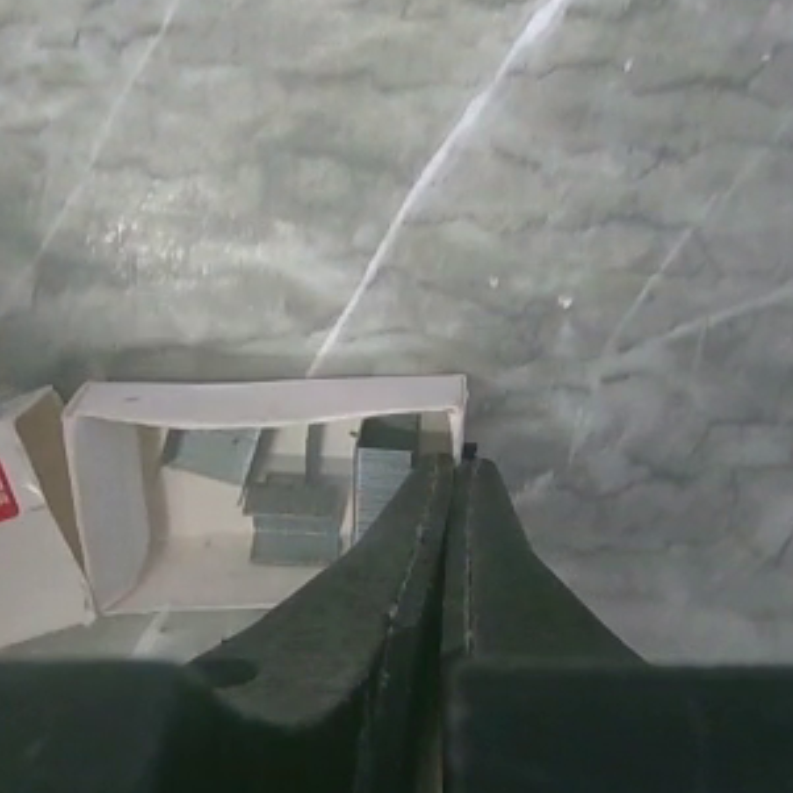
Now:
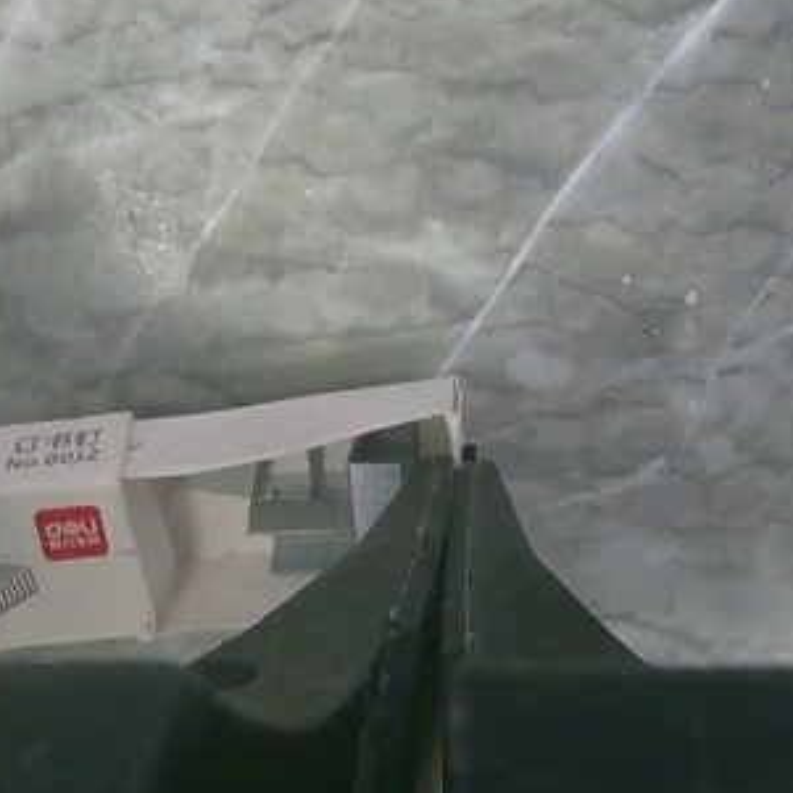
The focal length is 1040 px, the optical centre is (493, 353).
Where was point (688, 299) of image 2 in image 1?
[563, 300]
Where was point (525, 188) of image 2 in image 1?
[376, 185]
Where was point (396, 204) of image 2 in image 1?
[241, 205]
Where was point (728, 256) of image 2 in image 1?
[602, 254]
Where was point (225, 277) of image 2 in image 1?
[70, 287]
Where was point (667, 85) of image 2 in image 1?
[520, 70]
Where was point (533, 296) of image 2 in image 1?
[394, 300]
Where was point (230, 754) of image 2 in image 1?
on the gripper
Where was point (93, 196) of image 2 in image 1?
out of view
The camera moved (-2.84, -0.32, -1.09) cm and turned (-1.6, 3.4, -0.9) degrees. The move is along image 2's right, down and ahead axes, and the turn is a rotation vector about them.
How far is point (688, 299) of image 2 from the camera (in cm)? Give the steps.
In image 1: (563, 300)
Lens distortion: small
Corrected for the turn = (563, 300) rotated by (1.6, -3.4, 0.9) degrees = (502, 272)
Disparity in x = 502 − 688 = -186 px
Pixels from centre = 502 − 493 = 9 px
Depth = (focal length × move right − pixels from centre × move ahead) / disparity = (1040 × (-2.84) − 9 × (-1.09)) / (-186) = (-2953.6 − (-9.81)) / (-186) = -2943.79 / (-186) = 15.8 cm
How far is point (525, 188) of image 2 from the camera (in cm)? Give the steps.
In image 1: (376, 185)
Lens distortion: small
Corrected for the turn = (376, 185) rotated by (1.6, -3.4, 0.9) degrees = (315, 151)
Disparity in x = 315 − 525 = -210 px
Pixels from centre = 315 − 493 = -178 px
Depth = (focal length × move right − pixels from centre × move ahead) / disparity = (1040 × (-2.84) − (-178) × (-1.09)) / (-210) = (-2953.6 − 194.02) / (-210) = -3147.62 / (-210) = 15.0 cm
